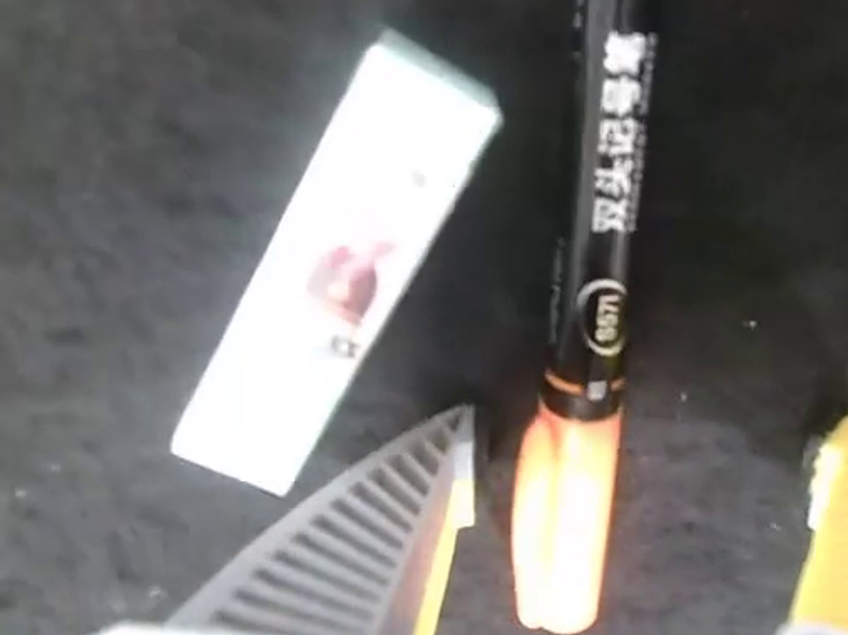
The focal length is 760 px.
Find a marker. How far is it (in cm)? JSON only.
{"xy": [566, 468], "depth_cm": 13.0}
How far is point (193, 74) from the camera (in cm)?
11.1
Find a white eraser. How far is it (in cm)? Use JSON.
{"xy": [410, 129], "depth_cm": 11.1}
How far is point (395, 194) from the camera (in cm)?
11.5
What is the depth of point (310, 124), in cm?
11.6
